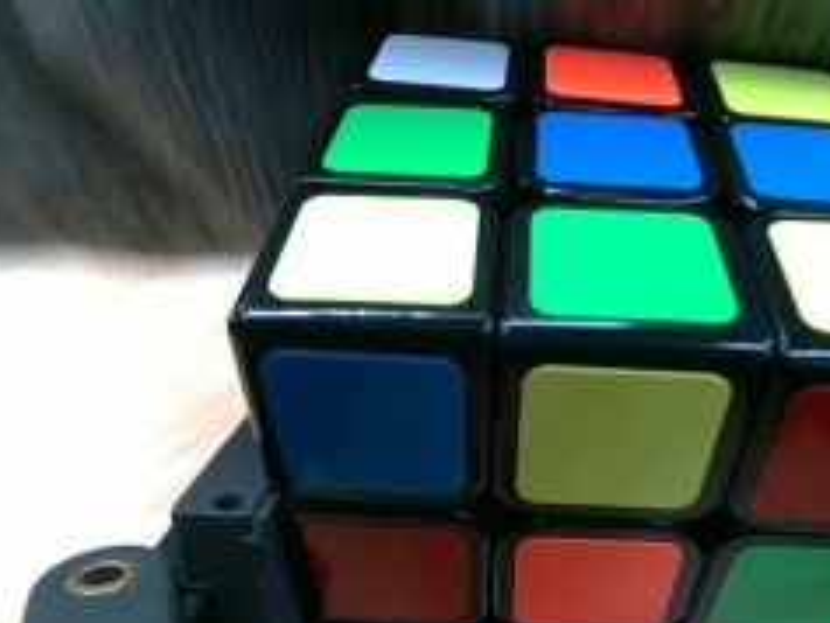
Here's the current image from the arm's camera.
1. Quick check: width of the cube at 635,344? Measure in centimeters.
2.2cm
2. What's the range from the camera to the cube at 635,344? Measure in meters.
0.062m
